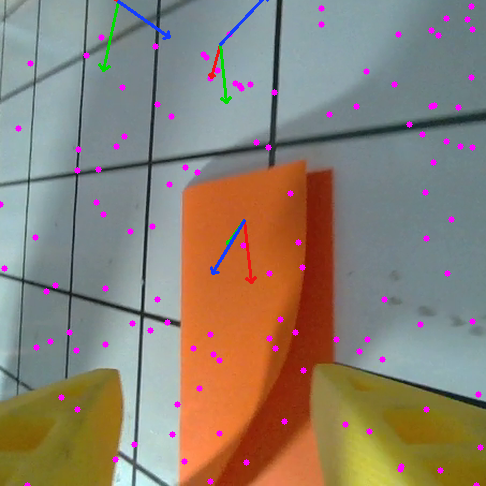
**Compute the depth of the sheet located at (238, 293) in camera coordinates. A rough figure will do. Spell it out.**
twenty-two centimetres

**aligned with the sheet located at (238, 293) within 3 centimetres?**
no

